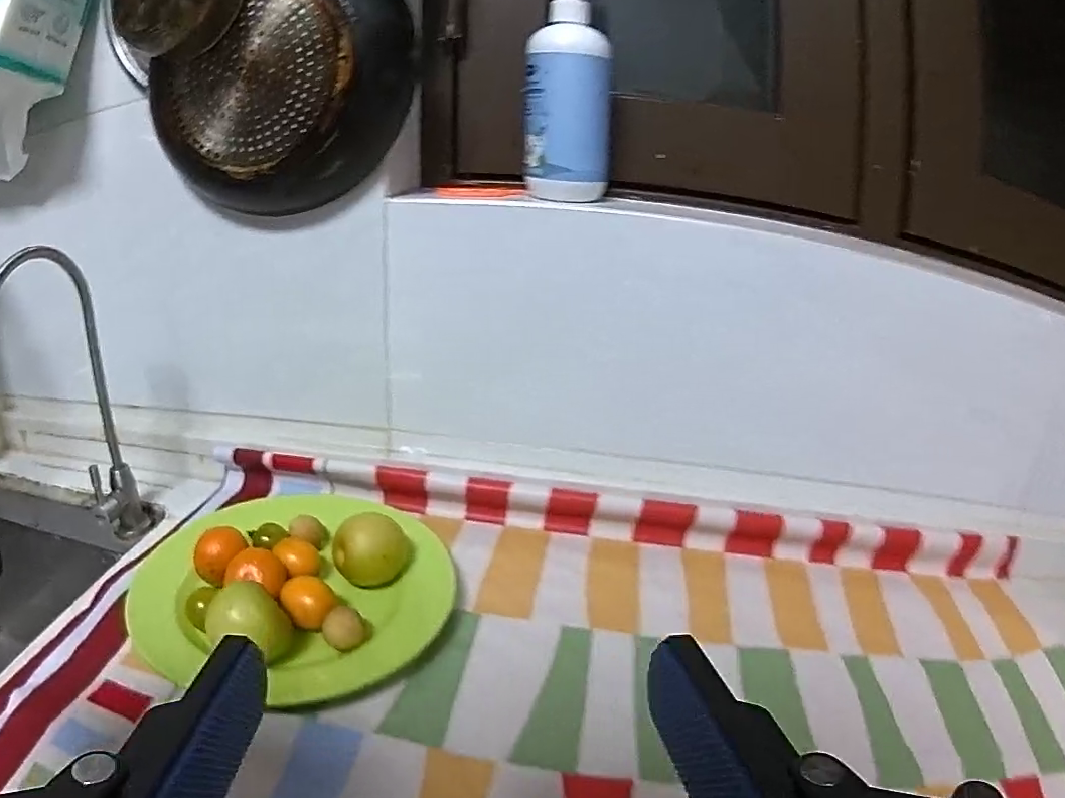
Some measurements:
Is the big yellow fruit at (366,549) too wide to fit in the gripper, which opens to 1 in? yes
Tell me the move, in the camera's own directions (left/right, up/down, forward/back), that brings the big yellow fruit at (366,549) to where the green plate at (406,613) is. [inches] 1.0 in to the right / 1.5 in down / 0.6 in back
